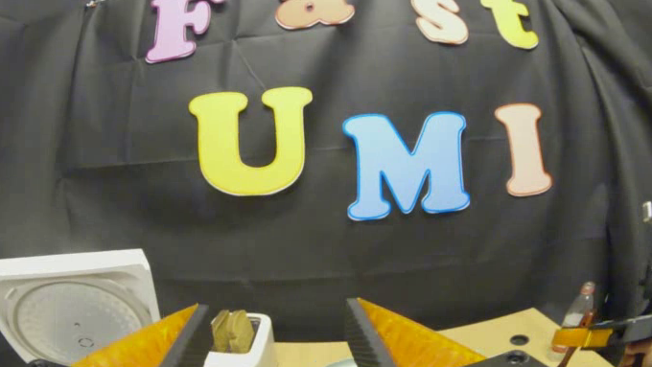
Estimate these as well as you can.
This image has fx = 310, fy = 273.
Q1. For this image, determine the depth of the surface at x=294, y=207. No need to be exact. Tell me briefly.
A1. Roughly 733 mm.

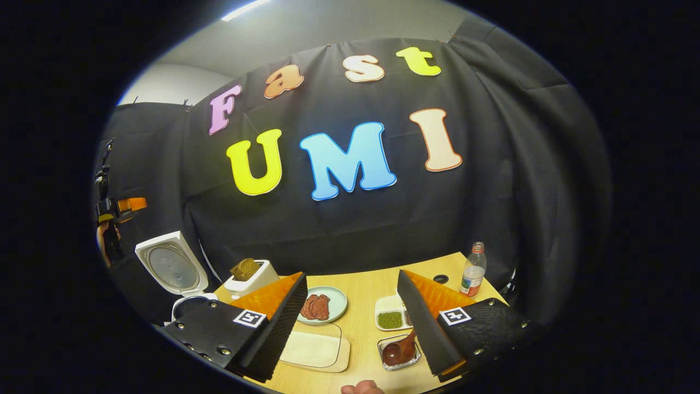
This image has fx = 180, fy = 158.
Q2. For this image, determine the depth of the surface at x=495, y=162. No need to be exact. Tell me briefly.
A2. Roughly 531 mm.

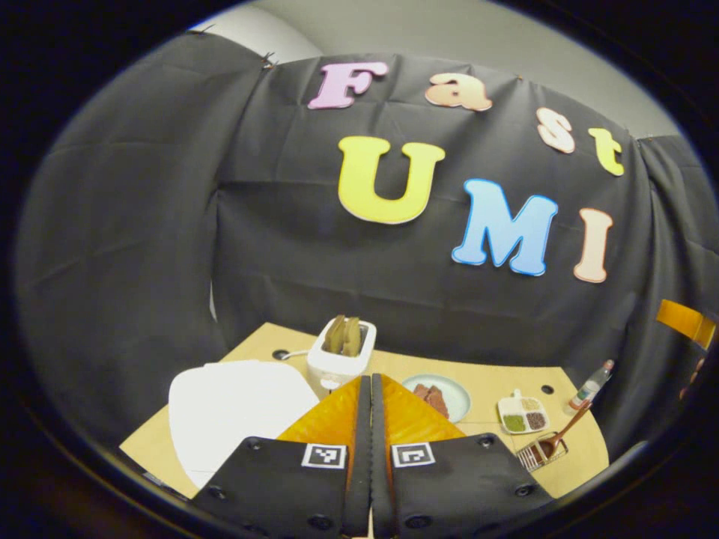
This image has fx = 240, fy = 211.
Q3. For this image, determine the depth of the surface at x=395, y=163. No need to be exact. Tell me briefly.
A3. Roughly 615 mm.

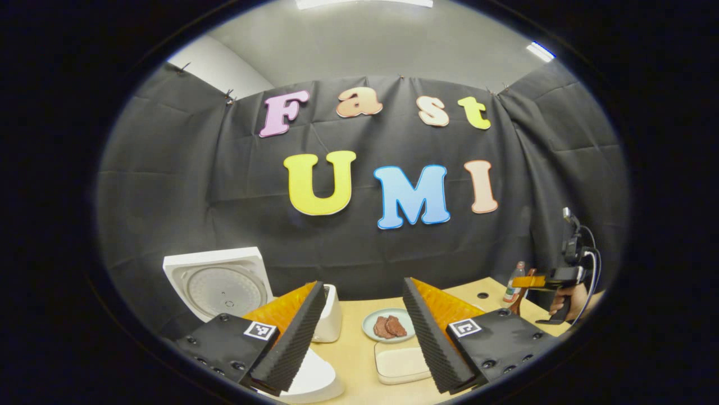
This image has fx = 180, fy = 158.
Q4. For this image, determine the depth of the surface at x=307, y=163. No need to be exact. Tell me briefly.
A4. Roughly 713 mm.

